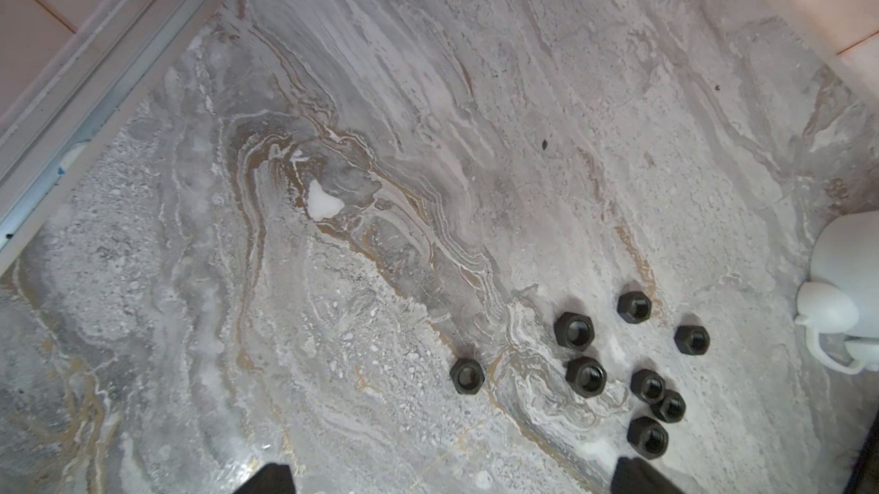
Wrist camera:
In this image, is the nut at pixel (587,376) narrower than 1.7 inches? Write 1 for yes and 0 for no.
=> 1
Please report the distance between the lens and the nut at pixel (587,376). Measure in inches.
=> approx. 8.4 inches
